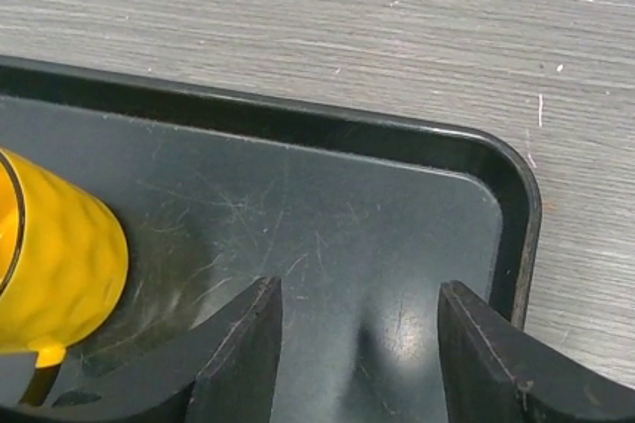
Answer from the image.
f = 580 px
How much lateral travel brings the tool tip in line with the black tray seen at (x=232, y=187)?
6.7 centimetres left
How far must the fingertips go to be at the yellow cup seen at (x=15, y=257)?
About 14.1 centimetres
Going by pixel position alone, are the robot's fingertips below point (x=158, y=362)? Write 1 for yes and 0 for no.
0
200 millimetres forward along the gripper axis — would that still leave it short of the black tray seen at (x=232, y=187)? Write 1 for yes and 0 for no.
0
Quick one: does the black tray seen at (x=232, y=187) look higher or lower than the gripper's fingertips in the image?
Higher
